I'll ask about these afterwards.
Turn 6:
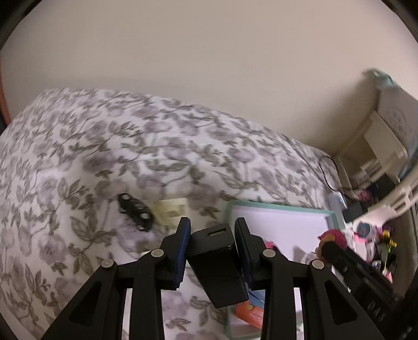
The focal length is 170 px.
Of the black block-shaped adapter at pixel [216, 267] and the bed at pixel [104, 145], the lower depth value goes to the black block-shaped adapter.
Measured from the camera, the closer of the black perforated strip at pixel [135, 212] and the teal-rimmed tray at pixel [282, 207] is the black perforated strip.
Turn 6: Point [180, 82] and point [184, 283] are 48.5cm apart.
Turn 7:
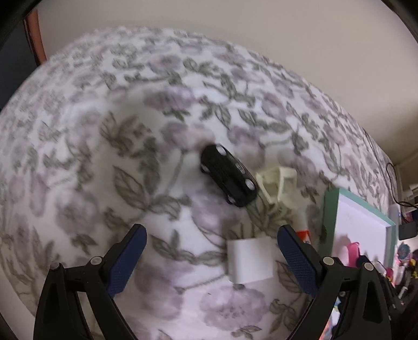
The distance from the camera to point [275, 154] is 21.0cm.
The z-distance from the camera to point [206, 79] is 24.8cm.
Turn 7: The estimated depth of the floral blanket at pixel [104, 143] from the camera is 17.5cm.
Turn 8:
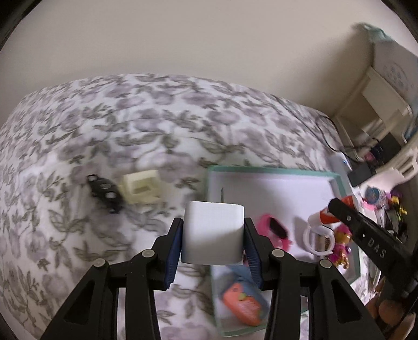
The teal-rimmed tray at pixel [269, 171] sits 25.4cm from the camera.
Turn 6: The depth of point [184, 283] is 19.8cm.
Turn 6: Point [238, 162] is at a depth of 36.5cm.
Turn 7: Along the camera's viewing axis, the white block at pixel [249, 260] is 12.7cm out.
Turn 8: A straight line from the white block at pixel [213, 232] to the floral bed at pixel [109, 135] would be 26.8cm long.
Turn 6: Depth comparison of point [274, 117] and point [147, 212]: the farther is point [274, 117].
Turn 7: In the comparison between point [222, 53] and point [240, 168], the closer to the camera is point [240, 168].
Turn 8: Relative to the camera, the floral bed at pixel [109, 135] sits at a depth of 26.3cm.
